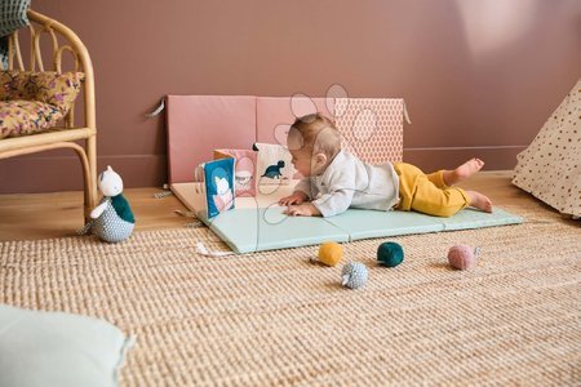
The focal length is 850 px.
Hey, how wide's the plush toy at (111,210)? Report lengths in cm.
roughly 10.2cm

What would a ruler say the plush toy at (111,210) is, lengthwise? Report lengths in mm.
191mm or so.

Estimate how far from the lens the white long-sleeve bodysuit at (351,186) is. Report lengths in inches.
Approximately 97.2in.

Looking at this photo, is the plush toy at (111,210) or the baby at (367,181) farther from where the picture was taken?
I think the baby.

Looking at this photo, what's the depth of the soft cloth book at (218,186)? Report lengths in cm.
Roughly 238.3cm.

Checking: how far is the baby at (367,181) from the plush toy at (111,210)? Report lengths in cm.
The distance is about 76.7cm.

